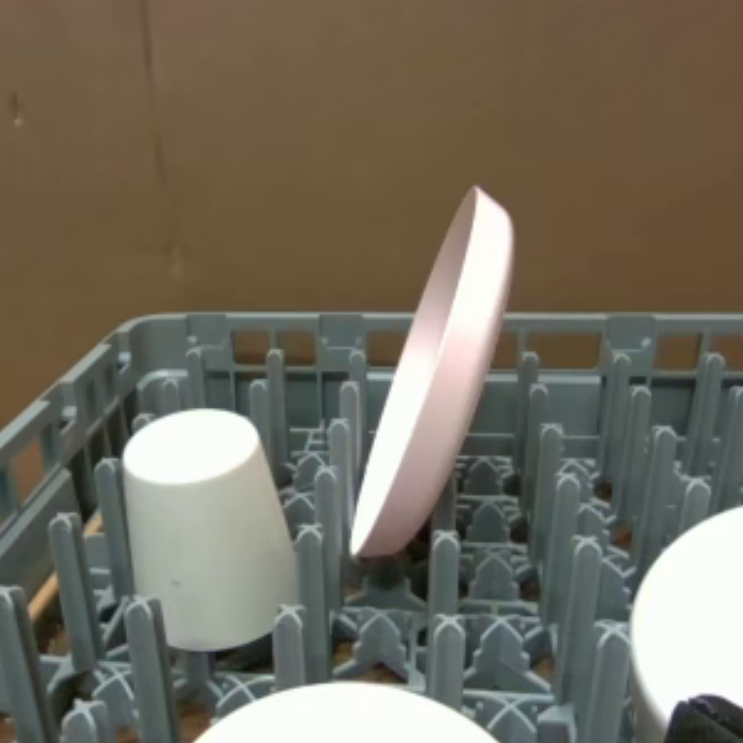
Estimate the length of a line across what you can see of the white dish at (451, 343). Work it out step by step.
Actual size: about 15.1 cm
Edge pixels: (381, 552), (497, 204)
Size in pixels = sqrt((497 - 381)^2 + (552 - 204)^2) = 367 px
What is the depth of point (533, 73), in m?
0.516
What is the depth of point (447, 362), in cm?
30.1
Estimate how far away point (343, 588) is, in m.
0.393
